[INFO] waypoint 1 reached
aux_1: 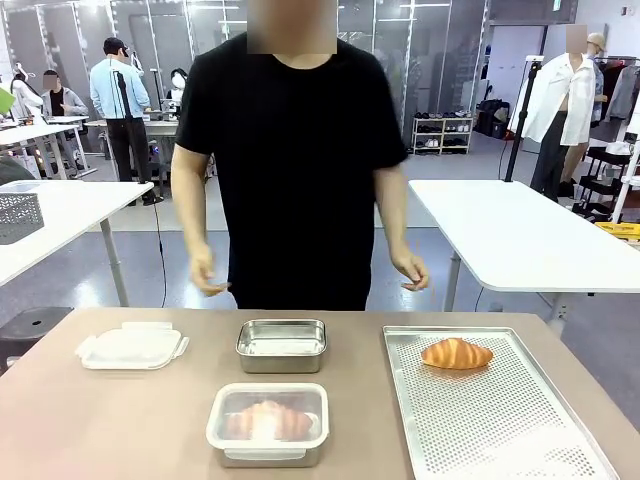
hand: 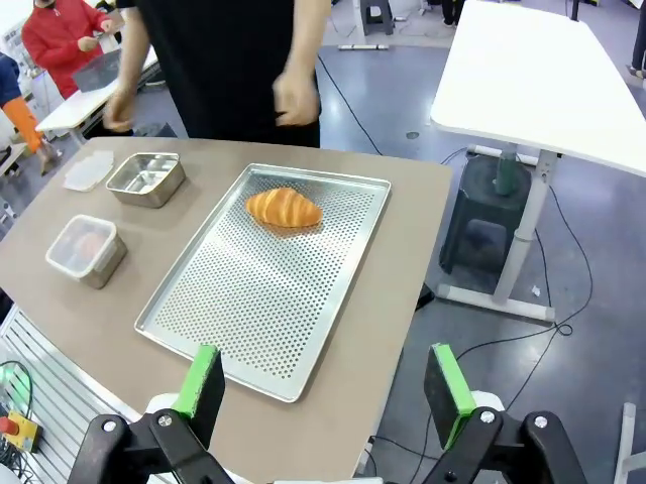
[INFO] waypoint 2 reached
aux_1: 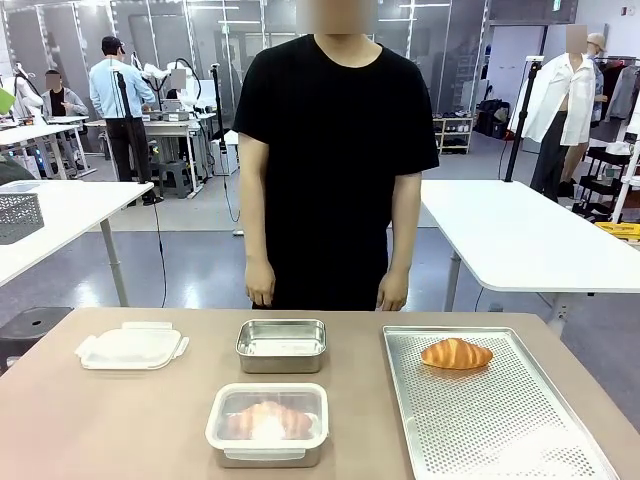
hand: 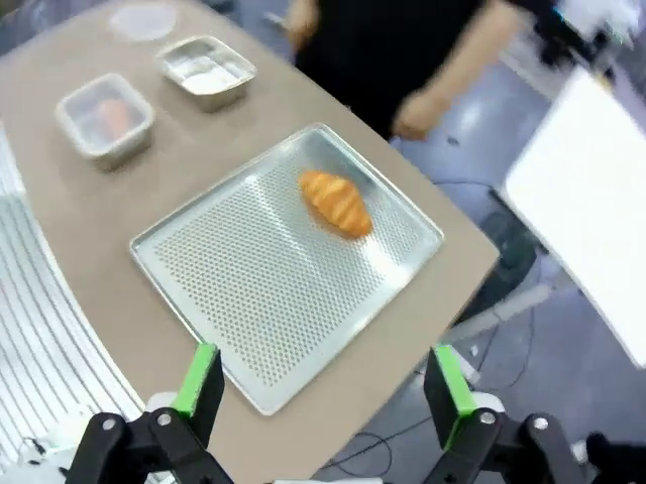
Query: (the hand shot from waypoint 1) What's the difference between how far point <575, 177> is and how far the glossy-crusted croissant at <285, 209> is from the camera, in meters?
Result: by 1.091 m
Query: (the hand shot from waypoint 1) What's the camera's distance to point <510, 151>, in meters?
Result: Looks like 1.066 m.
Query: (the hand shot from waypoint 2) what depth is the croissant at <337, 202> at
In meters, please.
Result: About 0.539 m.
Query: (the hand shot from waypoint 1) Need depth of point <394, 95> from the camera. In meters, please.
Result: It's about 2.492 m away.
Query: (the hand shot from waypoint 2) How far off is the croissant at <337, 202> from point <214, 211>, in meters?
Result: About 0.187 m.
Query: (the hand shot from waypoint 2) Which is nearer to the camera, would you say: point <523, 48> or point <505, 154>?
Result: That's point <505, 154>.
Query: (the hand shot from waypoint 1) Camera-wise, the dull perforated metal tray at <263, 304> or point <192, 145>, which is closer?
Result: That would be the dull perforated metal tray at <263, 304>.
